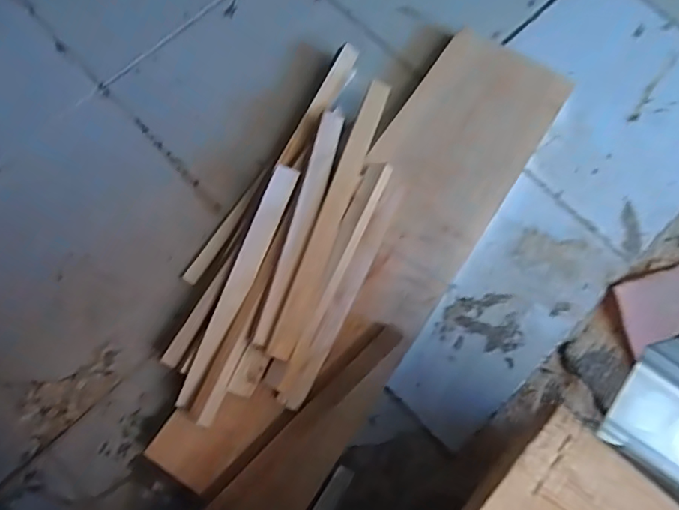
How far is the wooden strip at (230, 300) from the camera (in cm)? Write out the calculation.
Edges: (289, 168), (183, 406)
Real span ~ 26.9 cm
Span in pixels = sqrt((289 - 183)**2 + (406 - 168)**2) = 261 px
Focal length ~ 510 px
Depth = focal length * real span / span in pixels = 510 * 26.9 / 261 = 52.6 cm
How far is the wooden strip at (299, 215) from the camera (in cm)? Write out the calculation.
Edges: (336, 109), (262, 345)
Real span ~ 25.9 cm
Span in pixels = sqrt((336 - 262)**2 + (345 - 109)**2) = 247 px
Depth = focal length * real span / span in pixels = 510 * 25.9 / 247 = 53.5 cm
